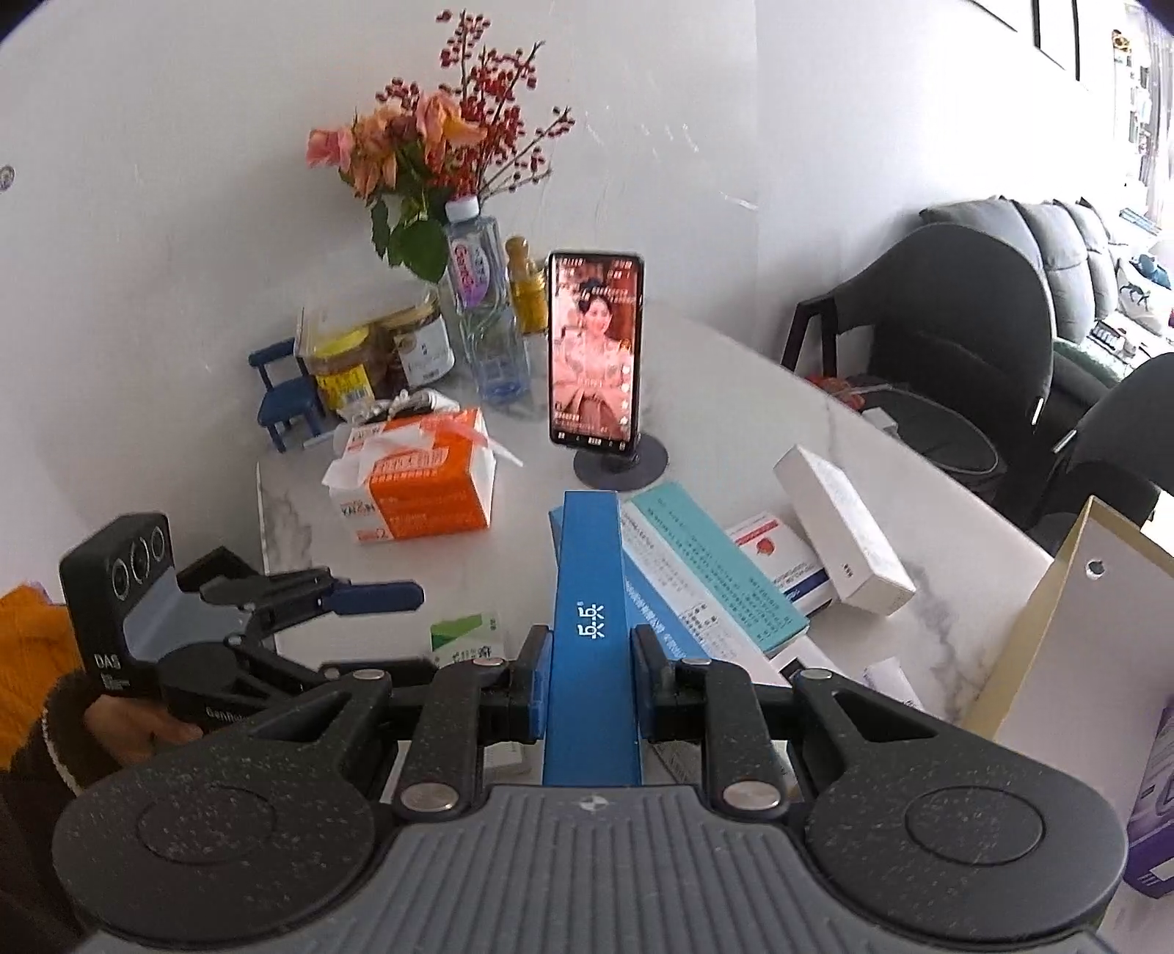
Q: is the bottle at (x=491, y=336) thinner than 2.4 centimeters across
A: no
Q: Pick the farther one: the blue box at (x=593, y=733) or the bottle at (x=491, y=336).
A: bottle
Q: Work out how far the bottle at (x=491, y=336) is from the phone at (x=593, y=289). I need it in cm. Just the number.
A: 19.0
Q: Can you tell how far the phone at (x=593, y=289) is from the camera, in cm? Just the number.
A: 39.0
